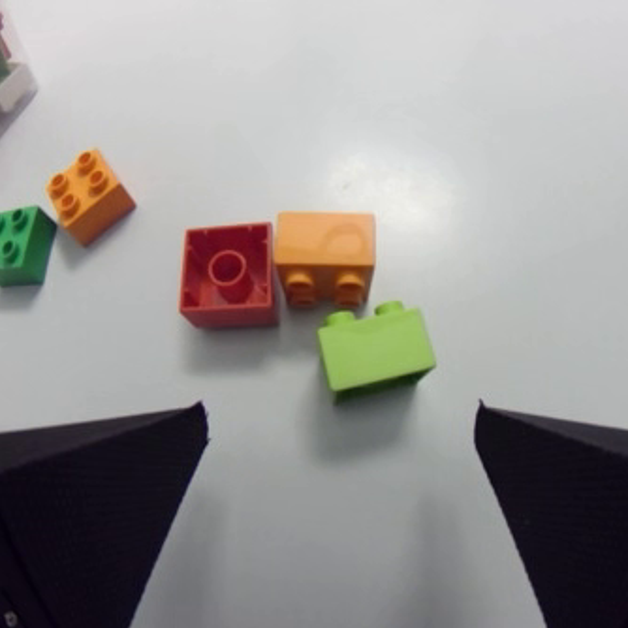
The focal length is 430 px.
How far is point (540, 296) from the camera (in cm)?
16.1
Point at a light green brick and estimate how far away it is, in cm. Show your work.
Pixel: (380, 352)
Opposite edges: (320, 357), (428, 334)
Apparent size = √((428 − 320)² + (357 − 334)²) = 110 px
Actual size ≈ 3.3 cm
Depth = focal length × actual size ÷ apparent size = 430 × 3.3 ÷ 110 = 12.9 cm
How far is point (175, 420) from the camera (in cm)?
9.0
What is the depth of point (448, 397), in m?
0.148
